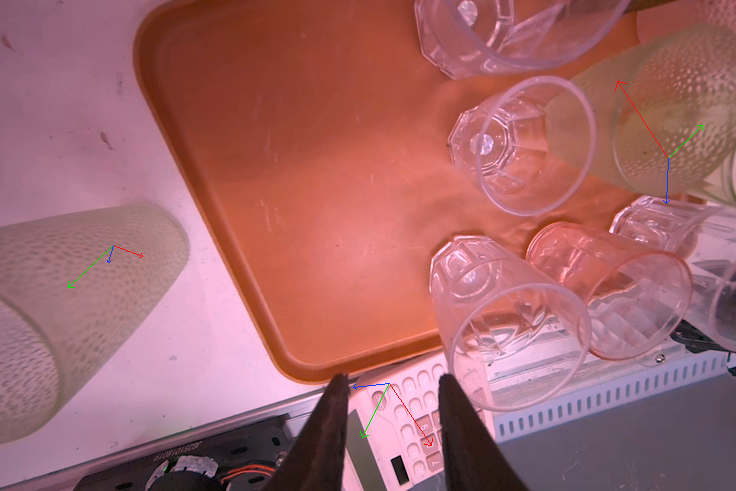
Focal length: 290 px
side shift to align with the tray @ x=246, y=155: left 9.8 centimeters
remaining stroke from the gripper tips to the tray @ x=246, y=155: 13.8 centimeters
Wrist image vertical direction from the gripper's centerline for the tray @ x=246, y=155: up
